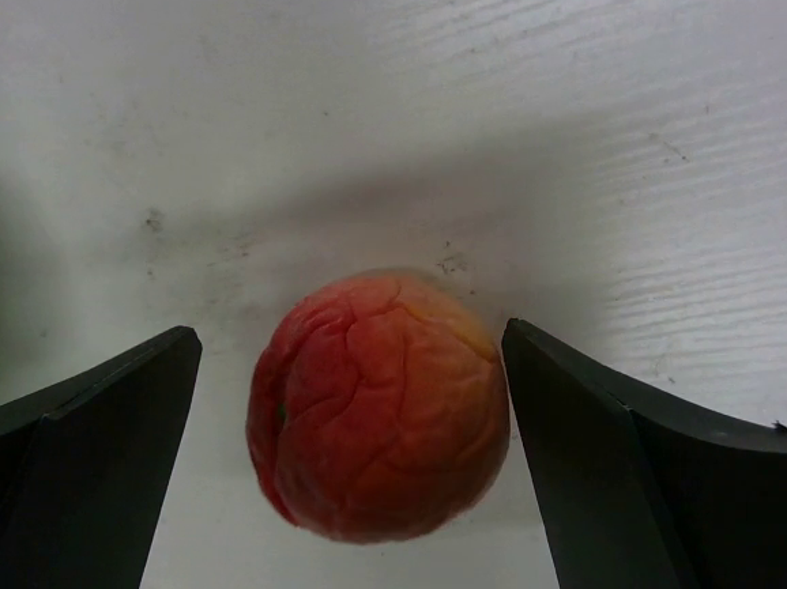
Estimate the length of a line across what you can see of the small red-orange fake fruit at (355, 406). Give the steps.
Physical span ≈ 6.4 cm
Opposite edges: (248, 406), (509, 406)
Span in the image = 509 − 248 = 261 px
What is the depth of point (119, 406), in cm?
10.3
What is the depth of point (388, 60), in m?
0.141
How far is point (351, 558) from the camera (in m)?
0.198
